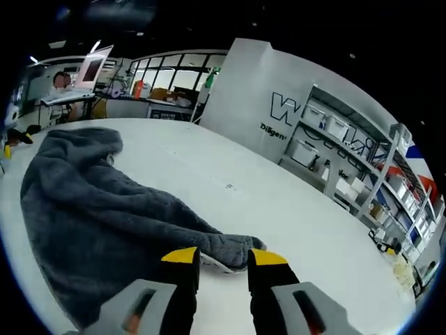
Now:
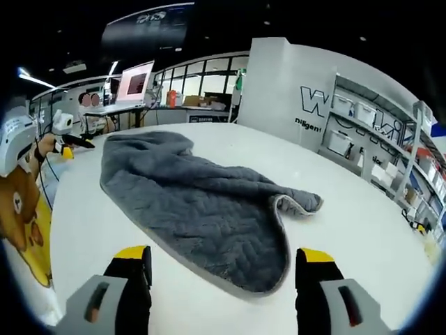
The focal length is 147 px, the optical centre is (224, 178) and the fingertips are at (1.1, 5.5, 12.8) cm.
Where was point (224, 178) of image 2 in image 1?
[117, 210]
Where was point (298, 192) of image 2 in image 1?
[223, 241]
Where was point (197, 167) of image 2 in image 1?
[88, 192]
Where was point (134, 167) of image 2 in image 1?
[41, 181]
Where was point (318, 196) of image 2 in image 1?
[260, 241]
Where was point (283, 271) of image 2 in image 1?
out of view
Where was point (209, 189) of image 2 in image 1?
[103, 223]
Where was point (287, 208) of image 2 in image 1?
[203, 263]
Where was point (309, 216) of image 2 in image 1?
[237, 274]
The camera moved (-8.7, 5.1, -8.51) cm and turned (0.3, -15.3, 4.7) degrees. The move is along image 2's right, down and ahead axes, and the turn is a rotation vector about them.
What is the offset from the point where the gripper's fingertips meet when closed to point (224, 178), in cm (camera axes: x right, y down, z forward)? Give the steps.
Same point in image 1: (117, 210)
Lens distortion: too large to triangulate
Depth ≈ 26.0 cm
Right of the camera = (x − centre x) × depth / focal length = (224 − 224) × 26.0 / 147 = 0.0 cm
Down from the camera = (y − centre y) × depth / focal length = (178 − 178) × 26.0 / 147 = 0.0 cm
Offset = (right, down, depth) − fingertips = (0.0, 0.0, 26.0) − (1.1, 5.5, 12.8) = (-1.1, -5.5, 13.2) cm
Between the fingers? no
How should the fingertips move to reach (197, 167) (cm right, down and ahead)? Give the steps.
Same point in image 1: (88, 192)
Lens distortion: too large to triangulate
Depth ≈ 25.6 cm
Right of the camera = (x − centre x) × depth / focal length = (197 − 224) × 25.6 / 147 = -4.7 cm
Down from the camera = (y − centre y) × depth / focal length = (167 − 178) × 25.6 / 147 = -1.9 cm
Offset = (right, down, depth) − fingertips = (-4.7, -1.9, 25.6) − (1.1, 5.5, 12.8) = (-5.8, -7.4, 12.8) cm
Between the fingers? no
